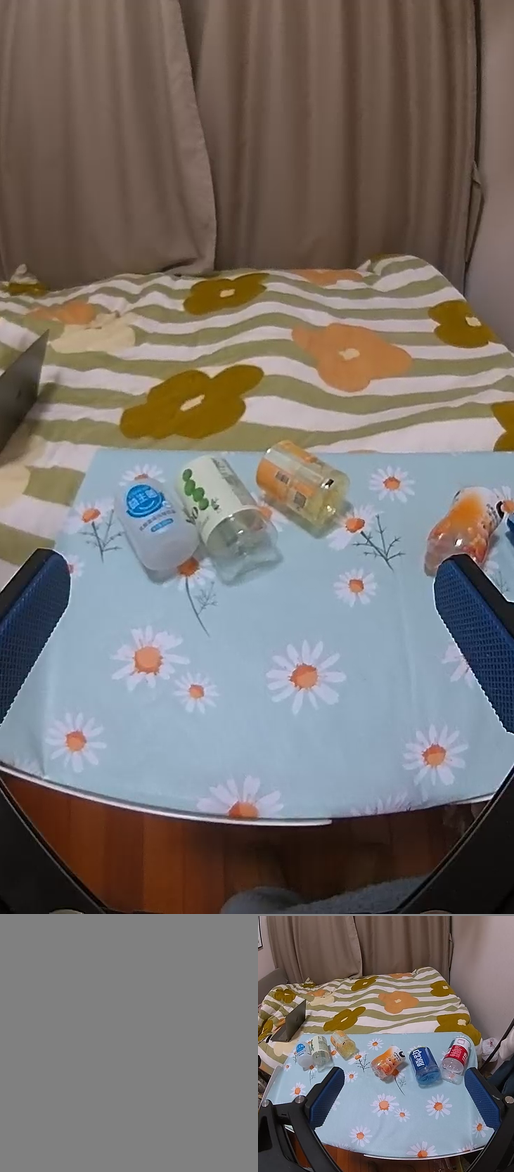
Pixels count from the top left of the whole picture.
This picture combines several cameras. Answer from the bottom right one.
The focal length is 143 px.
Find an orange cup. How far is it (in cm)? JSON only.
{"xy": [387, 1064], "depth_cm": 35.6}
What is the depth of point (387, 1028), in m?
0.76
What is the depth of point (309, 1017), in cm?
96.4
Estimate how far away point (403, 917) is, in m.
1.16
